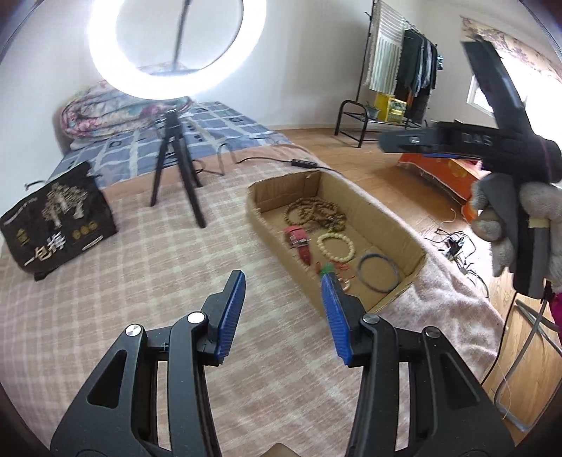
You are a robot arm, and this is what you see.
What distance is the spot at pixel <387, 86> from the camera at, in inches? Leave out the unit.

63.8

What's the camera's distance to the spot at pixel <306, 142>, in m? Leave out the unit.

1.645

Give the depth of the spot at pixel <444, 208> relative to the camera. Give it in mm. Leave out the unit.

1148

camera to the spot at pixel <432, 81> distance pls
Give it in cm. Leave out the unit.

153.8

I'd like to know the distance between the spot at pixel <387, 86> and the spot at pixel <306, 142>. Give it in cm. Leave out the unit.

107.8

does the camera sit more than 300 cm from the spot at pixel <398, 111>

No

